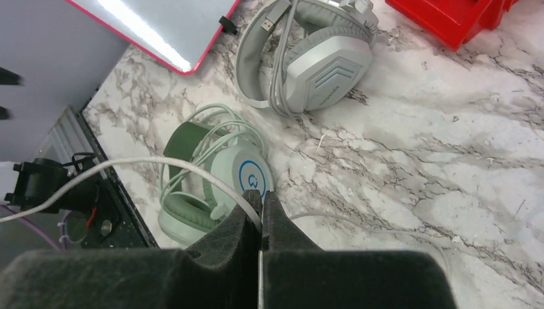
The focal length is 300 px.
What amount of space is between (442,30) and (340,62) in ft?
0.407

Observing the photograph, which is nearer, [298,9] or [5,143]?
[298,9]

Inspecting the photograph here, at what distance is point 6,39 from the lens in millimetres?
599

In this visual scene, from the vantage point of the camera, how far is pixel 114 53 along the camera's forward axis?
2.422 feet

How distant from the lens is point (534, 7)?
0.332 m

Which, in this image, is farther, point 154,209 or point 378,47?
point 154,209

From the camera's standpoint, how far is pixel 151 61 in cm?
63.8

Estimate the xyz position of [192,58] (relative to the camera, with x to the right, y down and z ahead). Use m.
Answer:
(-0.140, -0.169, 0.528)

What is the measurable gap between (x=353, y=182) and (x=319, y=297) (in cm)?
35.6

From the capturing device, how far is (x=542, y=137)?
0.972ft

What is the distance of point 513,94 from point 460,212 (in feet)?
0.462

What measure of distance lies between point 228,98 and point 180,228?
0.787ft

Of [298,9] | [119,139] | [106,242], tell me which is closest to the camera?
[298,9]

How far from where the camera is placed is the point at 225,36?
1.812 feet

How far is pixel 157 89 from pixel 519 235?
60.9cm

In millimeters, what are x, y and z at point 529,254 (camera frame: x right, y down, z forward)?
(246, 95, 277)

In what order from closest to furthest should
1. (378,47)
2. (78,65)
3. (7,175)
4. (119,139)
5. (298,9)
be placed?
(298,9), (378,47), (7,175), (119,139), (78,65)

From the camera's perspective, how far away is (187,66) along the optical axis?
0.530 m

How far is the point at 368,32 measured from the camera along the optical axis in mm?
358

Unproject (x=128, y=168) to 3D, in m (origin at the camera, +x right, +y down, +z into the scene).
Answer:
(-0.281, 0.028, 0.581)

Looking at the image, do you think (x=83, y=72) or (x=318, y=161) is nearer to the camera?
(x=318, y=161)

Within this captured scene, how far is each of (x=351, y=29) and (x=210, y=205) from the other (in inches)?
10.30

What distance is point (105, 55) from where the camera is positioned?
730 mm
